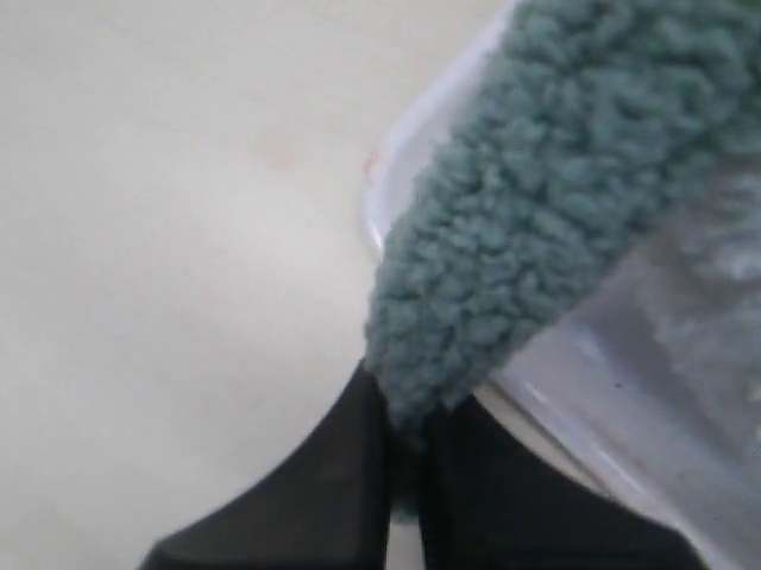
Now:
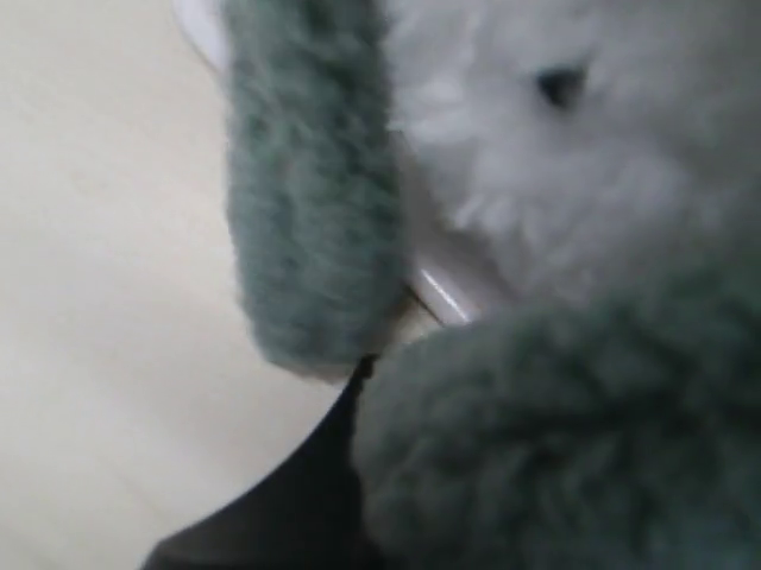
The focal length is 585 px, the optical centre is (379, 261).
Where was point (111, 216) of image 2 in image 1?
[269, 428]
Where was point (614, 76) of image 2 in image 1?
out of view
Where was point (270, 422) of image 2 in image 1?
out of view
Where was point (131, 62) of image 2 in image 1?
[290, 277]
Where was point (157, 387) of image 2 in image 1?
out of view
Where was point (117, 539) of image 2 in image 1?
out of view
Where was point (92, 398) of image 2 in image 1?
out of view
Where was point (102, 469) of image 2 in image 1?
out of view
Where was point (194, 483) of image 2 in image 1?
out of view
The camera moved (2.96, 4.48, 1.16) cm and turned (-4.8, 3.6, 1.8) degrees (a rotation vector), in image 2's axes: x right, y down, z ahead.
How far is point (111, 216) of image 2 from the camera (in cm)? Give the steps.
Same point in image 1: (269, 428)
Lens distortion: small
With the camera's turn undone = (269, 428) rotated by (4.8, -3.6, -1.8) degrees = (238, 382)
Shift in y = 382 - 216 = 166 px
Pixels from centre = 382 - 261 = 121 px
Depth = (focal length × move down - pixels from centre × move ahead) / shift = (585 × 4.48 - 121 × 1.16) / 166 = (2620.8 - 140.36) / 166 = 2480.44 / 166 = 14.9 cm
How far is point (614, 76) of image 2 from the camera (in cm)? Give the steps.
Same point in image 1: out of view, so can't triangulate
Depth ≈ 12.2 cm
